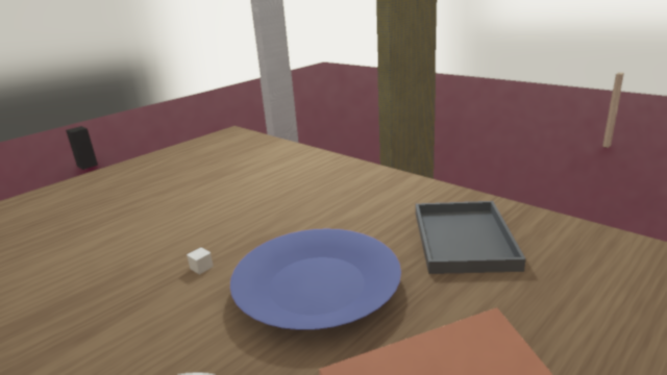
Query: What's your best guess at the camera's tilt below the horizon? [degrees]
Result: 25°
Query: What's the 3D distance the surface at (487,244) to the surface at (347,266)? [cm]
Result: 18 cm
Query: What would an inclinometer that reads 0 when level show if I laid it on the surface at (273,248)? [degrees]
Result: 26°
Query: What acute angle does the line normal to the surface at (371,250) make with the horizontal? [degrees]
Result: 64°
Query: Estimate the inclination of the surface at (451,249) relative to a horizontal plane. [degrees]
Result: 0°
